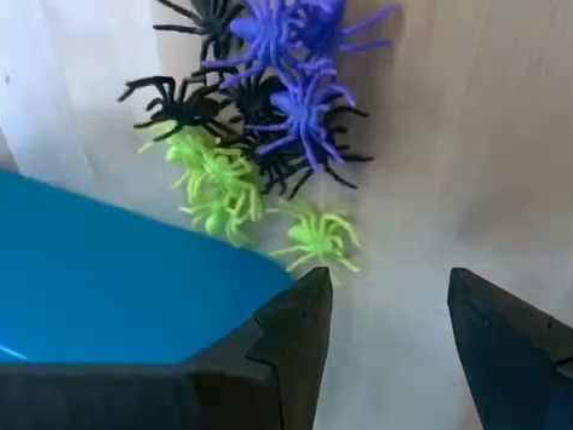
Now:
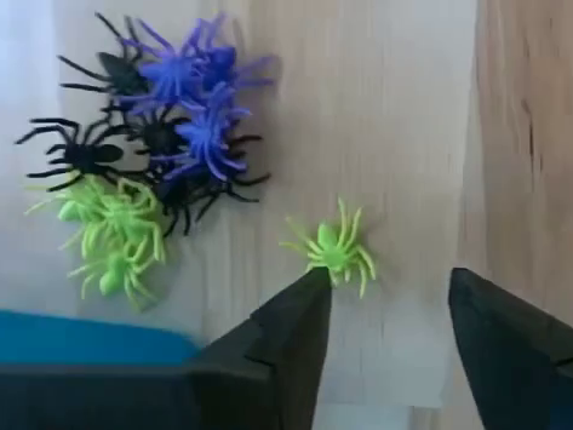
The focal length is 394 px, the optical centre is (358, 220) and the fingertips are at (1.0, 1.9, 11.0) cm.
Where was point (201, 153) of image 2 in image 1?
[297, 132]
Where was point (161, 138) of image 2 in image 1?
[256, 105]
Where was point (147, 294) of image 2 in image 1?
[245, 239]
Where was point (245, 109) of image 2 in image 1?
[345, 89]
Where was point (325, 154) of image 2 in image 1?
[442, 143]
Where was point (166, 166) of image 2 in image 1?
[261, 134]
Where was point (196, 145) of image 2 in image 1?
[292, 123]
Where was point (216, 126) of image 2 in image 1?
[313, 107]
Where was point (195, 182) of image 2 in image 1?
[291, 153]
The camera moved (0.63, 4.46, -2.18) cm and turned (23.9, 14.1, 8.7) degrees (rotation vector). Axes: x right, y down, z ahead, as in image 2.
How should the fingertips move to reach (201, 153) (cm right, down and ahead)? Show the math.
In image 1: (297, 132)
Lens distortion: small
With the camera's turn undone = (297, 132) rotated by (-23.9, -14.1, -8.7) degrees = (190, 318)
Parallax in y = 318 − 153 = 165 px
Pixels from centre = 318 − 220 = 98 px
Depth = (focal length × move down − pixels from centre × move ahead) ÷ parallax = (394 × 4.46 − 98 × (-2.18)) ÷ 165 = (1757.24 − (-213.64)) ÷ 165 = 1970.88 ÷ 165 = 11.9 cm
Right of the camera = (x − centre x) × depth ÷ focal length = (201 − 358) × 11.9 ÷ 394 = -4.7 cm
Down from the camera = (y − centre y) × depth ÷ focal length = (153 − 220) × 11.9 ÷ 394 = -2.0 cm
From the fingertips = (right, down, depth) − fingertips = (-4.7, -2.0, 11.9) − (1.0, 1.9, 11.0) = (-5.7, -3.9, 0.9) cm
Would the fingertips close on that exact spot? no
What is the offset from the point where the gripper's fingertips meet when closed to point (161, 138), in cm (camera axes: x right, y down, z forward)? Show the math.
In image 1: (256, 105)
Lens distortion: small
With the camera's turn undone = (256, 105) rotated by (-23.9, -14.1, -8.7) degrees = (141, 296)
Parallax in y = 296 − 138 = 158 px
Pixels from centre = 296 − 220 = 76 px
Depth = (focal length × move down − pixels from centre × move ahead) ÷ parallax = (394 × 4.46 − 76 × (-2.18)) ÷ 158 = (1757.24 − (-165.68)) ÷ 158 = 1922.92 ÷ 158 = 12.2 cm
Right of the camera = (x − centre x) × depth ÷ focal length = (161 − 358) × 12.2 ÷ 394 = -6.1 cm
Down from the camera = (y − centre y) × depth ÷ focal length = (138 − 220) × 12.2 ÷ 394 = -2.5 cm
From the fingertips = (right, down, depth) − fingertips = (-6.1, -2.5, 12.2) − (1.0, 1.9, 11.0) = (-7.1, -4.4, 1.2) cm
Would the fingertips close on that exact spot? no
